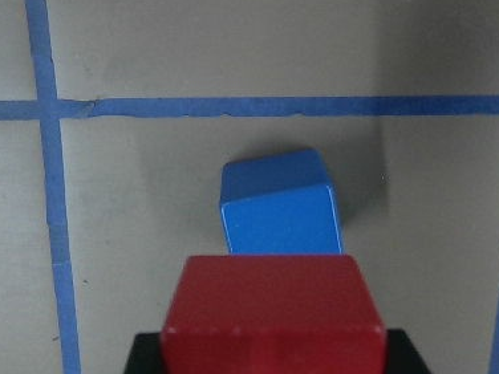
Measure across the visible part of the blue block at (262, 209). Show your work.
Actual span ≈ 4.9 cm
Edge pixels: (221, 215), (335, 200)
Apparent span = √((335 - 221)² + (215 - 200)²) = 115 px
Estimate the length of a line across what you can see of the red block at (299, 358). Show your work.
Actual span ≈ 4.7 cm
Edge pixels: (165, 358), (384, 358)
Apparent span = 384 - 165 = 219 px
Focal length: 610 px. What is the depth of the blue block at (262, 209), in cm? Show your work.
Depth = focal length × actual span / apparent span = 610 × 4.9 / 115 = 26.0 cm
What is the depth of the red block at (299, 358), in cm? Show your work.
Depth = focal length × actual span / apparent span = 610 × 4.7 / 219 = 13.1 cm
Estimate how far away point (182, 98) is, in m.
0.300
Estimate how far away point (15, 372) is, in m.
0.348
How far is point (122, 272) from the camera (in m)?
0.329
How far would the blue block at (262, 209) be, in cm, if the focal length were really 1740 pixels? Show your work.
Depth = focal length × actual span / apparent span = 1740 × 4.9 / 115 = 74.1 cm
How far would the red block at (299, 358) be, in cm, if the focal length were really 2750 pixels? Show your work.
Depth = focal length × actual span / apparent span = 2750 × 4.7 / 219 = 59.0 cm
